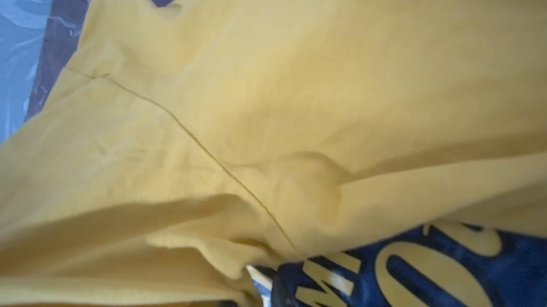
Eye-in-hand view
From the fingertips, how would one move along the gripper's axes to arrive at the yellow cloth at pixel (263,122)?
Right: 0.6cm; up: 5.7cm; forward: 3.5cm
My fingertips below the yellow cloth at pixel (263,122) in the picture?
Yes
